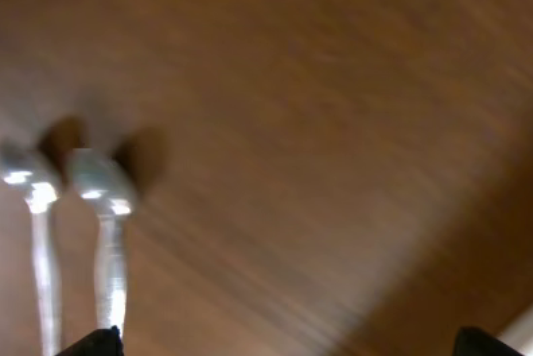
### After mirroring the image left-to-right, on which side of the gripper, left or right, would the metal handle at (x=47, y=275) sit?
(A) right
(B) left
A

### Relative to the gripper in the camera image, which side does the metal handle occupy, left or right?
(A) right
(B) left
B

